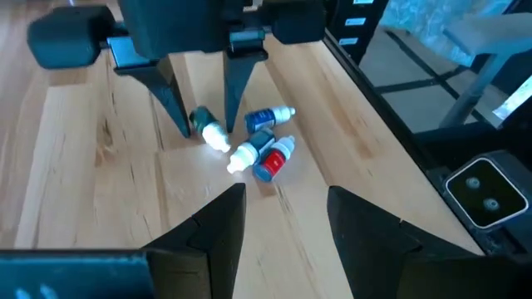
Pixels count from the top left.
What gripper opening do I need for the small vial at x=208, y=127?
0.018 metres.
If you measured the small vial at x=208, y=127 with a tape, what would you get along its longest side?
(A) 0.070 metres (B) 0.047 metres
(B) 0.047 metres
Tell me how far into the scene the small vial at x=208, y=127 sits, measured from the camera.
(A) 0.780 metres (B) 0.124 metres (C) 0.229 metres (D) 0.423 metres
(C) 0.229 metres
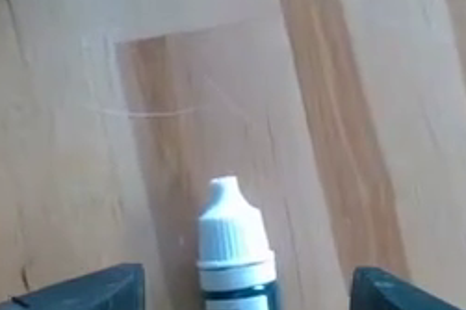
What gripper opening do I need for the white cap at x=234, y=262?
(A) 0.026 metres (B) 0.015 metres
(B) 0.015 metres
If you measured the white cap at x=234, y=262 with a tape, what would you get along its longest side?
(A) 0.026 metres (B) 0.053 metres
(A) 0.026 metres
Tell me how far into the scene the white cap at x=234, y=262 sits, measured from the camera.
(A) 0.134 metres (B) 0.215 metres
(A) 0.134 metres
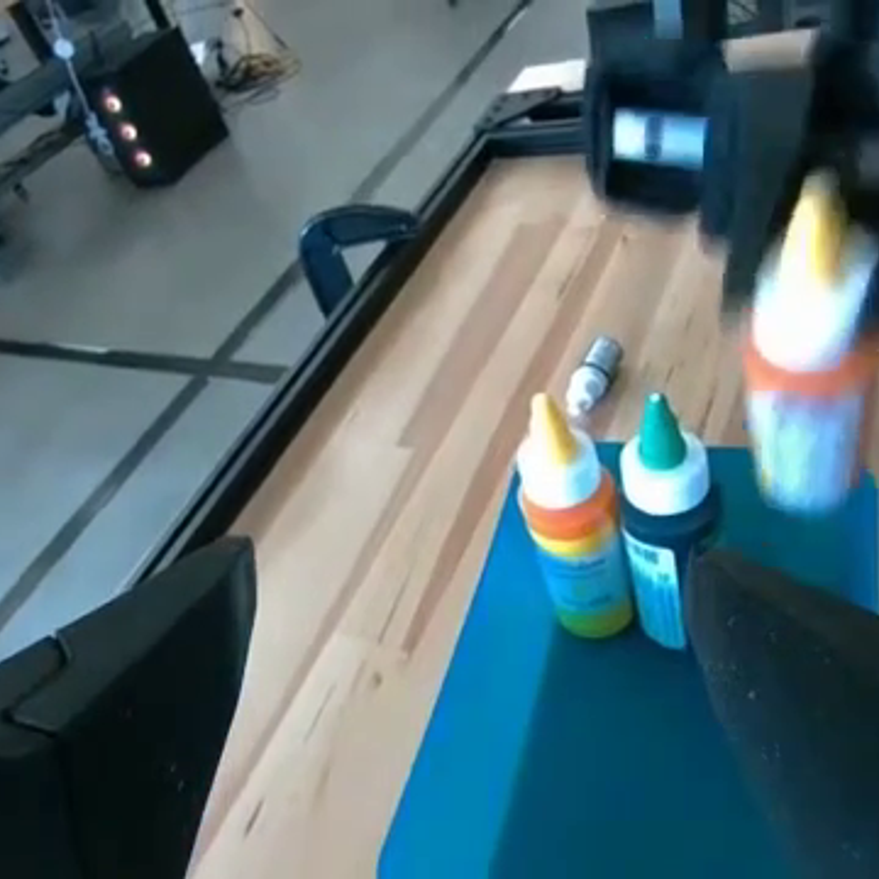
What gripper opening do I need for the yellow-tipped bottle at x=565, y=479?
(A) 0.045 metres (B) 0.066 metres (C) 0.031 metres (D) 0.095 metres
(C) 0.031 metres
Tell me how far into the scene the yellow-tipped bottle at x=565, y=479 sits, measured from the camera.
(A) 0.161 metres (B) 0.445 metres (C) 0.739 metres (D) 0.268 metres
(D) 0.268 metres
